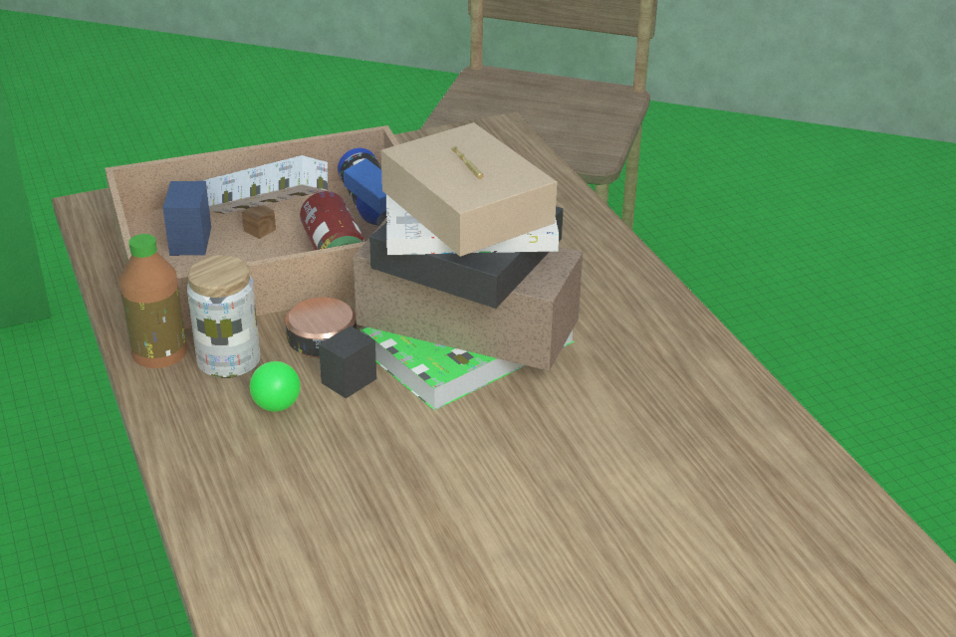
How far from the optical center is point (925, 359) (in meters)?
2.988

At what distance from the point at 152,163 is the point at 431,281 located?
549 mm

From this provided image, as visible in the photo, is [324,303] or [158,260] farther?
[324,303]

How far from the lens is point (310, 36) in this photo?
166.02 inches

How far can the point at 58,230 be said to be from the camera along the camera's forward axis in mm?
3381

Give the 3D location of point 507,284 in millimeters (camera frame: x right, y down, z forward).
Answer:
(32, -38, 1491)

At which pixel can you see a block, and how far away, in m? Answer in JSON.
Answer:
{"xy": [348, 361], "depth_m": 1.537}

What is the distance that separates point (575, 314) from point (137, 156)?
236.5cm

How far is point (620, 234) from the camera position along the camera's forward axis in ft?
6.101

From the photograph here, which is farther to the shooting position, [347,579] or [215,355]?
[215,355]

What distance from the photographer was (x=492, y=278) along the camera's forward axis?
4.800ft

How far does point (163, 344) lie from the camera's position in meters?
1.588

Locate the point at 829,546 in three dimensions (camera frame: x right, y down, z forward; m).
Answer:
(0.357, 0.232, 1.377)

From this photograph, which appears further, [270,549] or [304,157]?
[304,157]

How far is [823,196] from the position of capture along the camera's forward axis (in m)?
3.561

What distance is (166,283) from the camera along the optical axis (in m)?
1.551

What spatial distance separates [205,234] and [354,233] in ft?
0.704

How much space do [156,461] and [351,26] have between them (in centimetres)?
288.4
